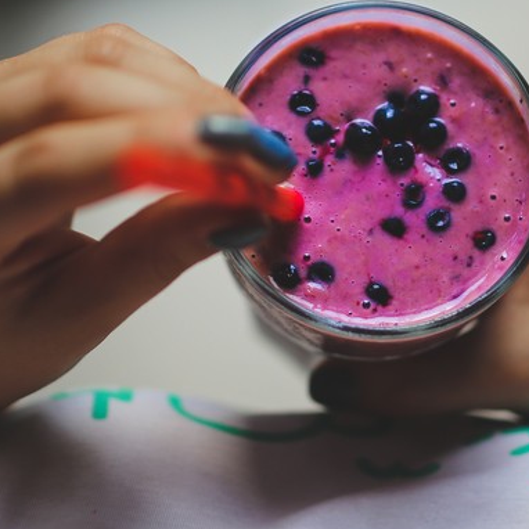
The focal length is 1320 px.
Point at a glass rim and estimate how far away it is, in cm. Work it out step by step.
Pixel: (526, 245)
Opposite edges: (400, 0), (416, 335)
Apparent size = √((416 - 400)² + (335 - 0)²) = 335 px
True size ≈ 8.0 cm
Depth = focal length · true size / apparent size = 1320 · 8.0 / 335 = 31.5 cm
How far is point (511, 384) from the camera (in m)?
0.35
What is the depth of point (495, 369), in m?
0.35
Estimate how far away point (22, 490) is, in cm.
32.0
